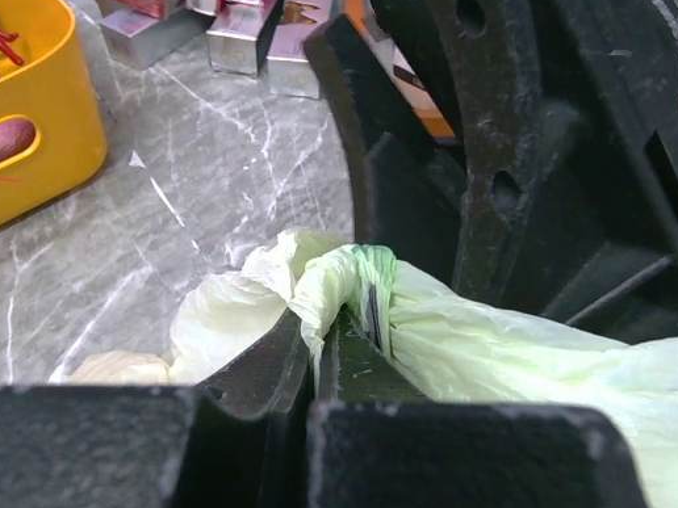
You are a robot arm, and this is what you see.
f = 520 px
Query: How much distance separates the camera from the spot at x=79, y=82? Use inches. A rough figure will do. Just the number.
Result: 14
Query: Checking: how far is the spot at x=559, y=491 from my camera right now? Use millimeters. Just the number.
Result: 30
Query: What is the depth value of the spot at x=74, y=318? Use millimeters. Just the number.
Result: 336
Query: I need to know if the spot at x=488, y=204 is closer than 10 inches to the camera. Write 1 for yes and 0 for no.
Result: 1
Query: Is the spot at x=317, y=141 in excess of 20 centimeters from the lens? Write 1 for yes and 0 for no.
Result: 1
